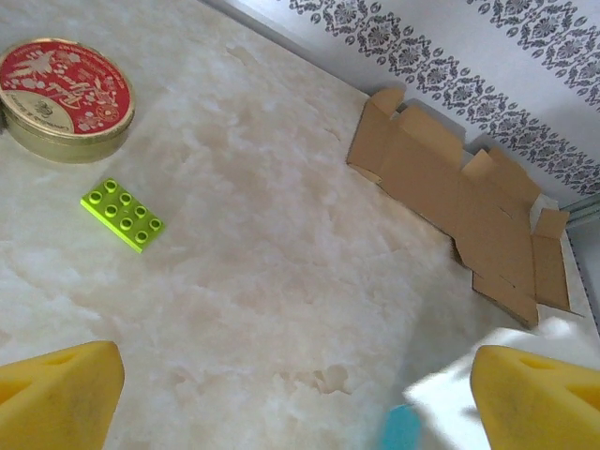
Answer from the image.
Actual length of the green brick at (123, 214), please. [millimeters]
approximately 63 millimeters
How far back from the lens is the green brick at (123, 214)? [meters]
approximately 0.304 meters
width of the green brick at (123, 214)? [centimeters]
approximately 3.2 centimeters
